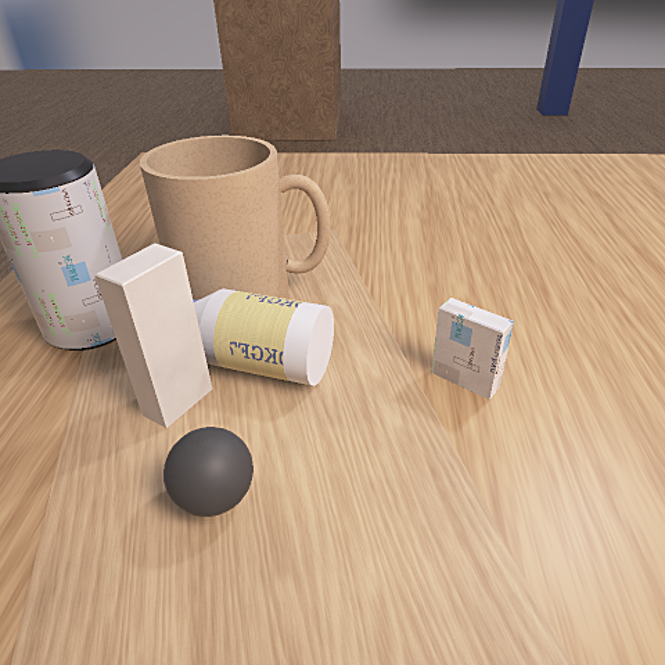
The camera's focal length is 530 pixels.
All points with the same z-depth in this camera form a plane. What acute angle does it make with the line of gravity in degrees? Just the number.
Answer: 37
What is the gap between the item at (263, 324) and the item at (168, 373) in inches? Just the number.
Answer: 0.2
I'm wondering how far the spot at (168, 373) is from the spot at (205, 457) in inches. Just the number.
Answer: 3.0
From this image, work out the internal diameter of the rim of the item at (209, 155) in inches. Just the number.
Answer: 3.2
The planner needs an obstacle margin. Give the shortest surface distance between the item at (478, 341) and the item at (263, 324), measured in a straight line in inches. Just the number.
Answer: 2.7
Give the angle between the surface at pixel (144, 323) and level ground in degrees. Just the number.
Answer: 90
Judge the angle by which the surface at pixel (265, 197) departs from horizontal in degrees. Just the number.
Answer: 90
